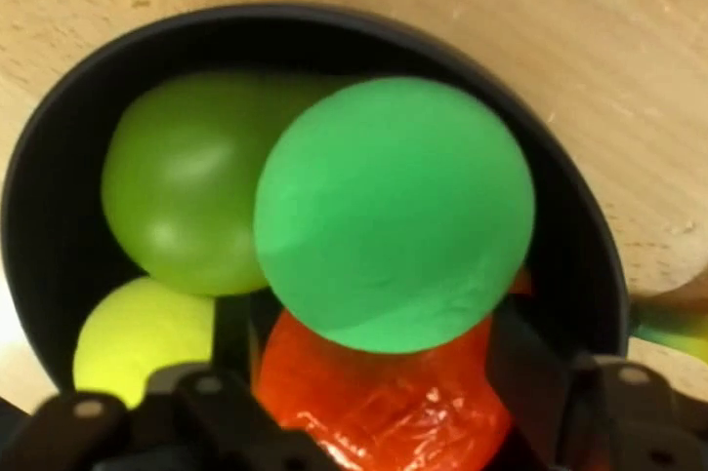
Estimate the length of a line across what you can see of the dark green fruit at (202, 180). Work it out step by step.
Physical span ≈ 5.8 cm
Endpoints: (157, 278), (253, 71)
Apparent span = √((253 - 157)² + (278 - 71)²) = 228 px
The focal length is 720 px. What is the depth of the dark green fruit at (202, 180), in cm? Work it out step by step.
Depth = focal length × physical span / apparent span = 720 × 5.8 / 228 = 18.3 cm
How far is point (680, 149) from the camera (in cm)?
19.8
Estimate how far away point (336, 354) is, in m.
0.190
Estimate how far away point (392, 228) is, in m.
0.142
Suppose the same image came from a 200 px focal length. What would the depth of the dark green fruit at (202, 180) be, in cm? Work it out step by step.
Depth = focal length × physical span / apparent span = 200 × 5.8 / 228 = 5.1 cm
